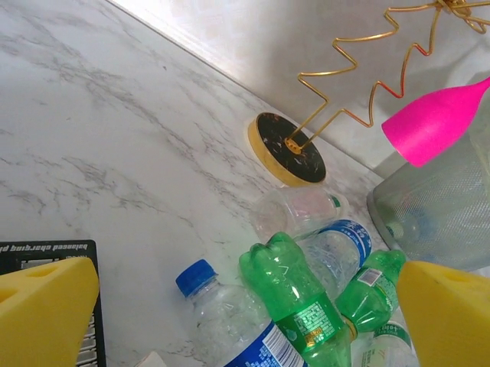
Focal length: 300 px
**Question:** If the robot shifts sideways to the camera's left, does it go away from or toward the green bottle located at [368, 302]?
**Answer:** Away from.

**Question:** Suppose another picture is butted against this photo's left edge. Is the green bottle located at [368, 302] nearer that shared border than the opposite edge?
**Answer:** No.

